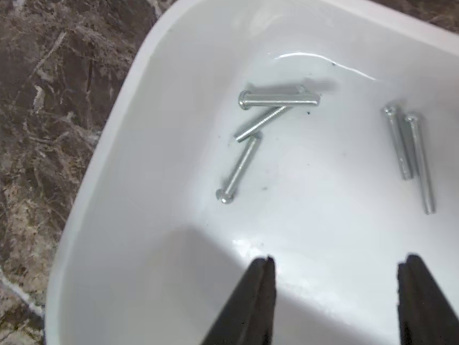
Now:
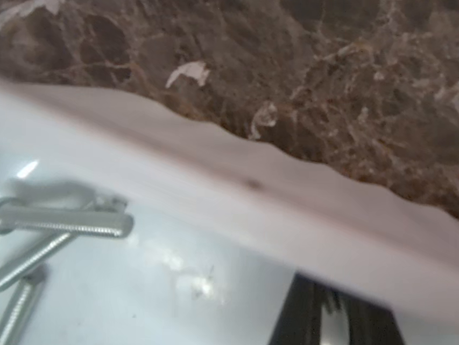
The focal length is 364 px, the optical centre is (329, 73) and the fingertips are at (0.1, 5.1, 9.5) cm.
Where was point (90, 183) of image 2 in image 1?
[297, 82]
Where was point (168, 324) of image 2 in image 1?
[328, 169]
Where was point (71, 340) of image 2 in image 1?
[272, 176]
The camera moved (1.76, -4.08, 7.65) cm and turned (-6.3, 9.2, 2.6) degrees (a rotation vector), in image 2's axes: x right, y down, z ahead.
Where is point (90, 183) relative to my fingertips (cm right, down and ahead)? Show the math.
Same point in image 1: (297, 82)
Lens distortion: small
Without the rotation = (297, 82) rotated by (6.3, -9.2, -2.6) degrees = (236, 44)
Disparity in x = 236 - 90 = 146 px
Pixels from centre = 236 - 329 = -93 px
Depth = (focal length · move right - pixels from centre · move ahead) / disparity = (364 · 1.76 - (-93) · 7.65) / 146 = (640.64 - (-711.45)) / 146 = 1352.09 / 146 = 9.3 cm
Right of the camera ≈ -6.1 cm
Down from the camera ≈ 2.6 cm
From the fingertips = (right, down, depth) - fingertips = (-6.1, 2.6, 9.3) - (0.1, 5.1, 9.5) = (-6.2, -2.5, -0.2) cm
Between the fingers? no
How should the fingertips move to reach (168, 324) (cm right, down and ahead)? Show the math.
Same point in image 1: (328, 169)
Lens distortion: small
Without the rotation = (328, 169) rotated by (6.3, -9.2, -2.6) degrees = (273, 129)
Disparity in y = 129 - 324 = -195 px
Pixels from centre = 129 - 73 = 56 px
Depth = (focal length · move down - pixels from centre · move ahead) / disparity = (364 · (-4.08) - 56 · 7.65) / (-195) = (-1485.12 - 428.4) / (-195) = -1913.52 / (-195) = 9.8 cm
Right of the camera ≈ -4.4 cm
Down from the camera ≈ 6.4 cm
From the fingertips = (right, down, depth) - fingertips = (-4.4, 6.4, 9.8) - (0.1, 5.1, 9.5) = (-4.5, 1.3, 0.3) cm
Between the fingers? maybe
